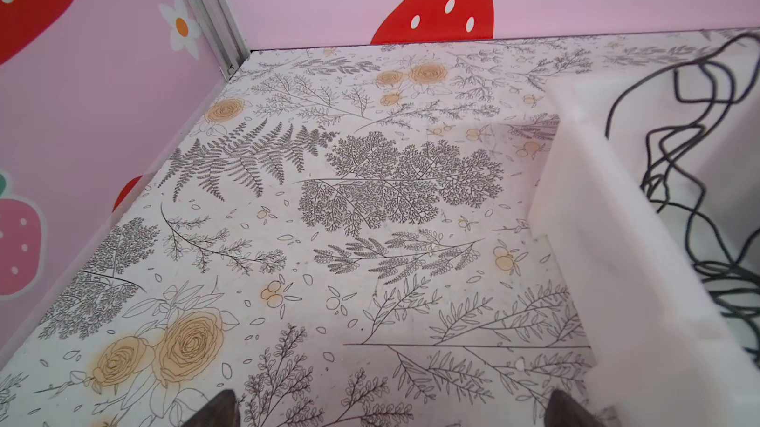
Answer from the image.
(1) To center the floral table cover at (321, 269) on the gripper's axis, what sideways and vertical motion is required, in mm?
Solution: left: 45 mm / down: 25 mm
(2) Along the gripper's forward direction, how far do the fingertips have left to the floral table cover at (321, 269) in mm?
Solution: ~108 mm
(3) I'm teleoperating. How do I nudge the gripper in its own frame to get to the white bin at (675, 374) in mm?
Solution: right: 88 mm / up: 7 mm / forward: 5 mm
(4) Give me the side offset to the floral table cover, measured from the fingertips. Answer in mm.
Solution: left: 45 mm
